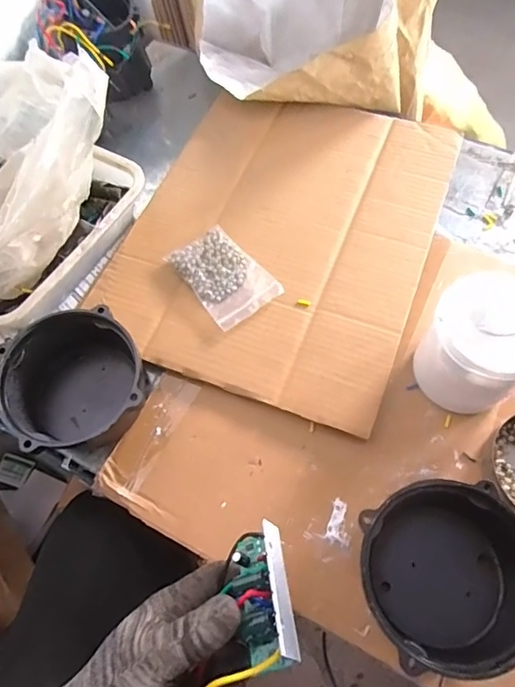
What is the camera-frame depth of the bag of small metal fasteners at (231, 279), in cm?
54.7
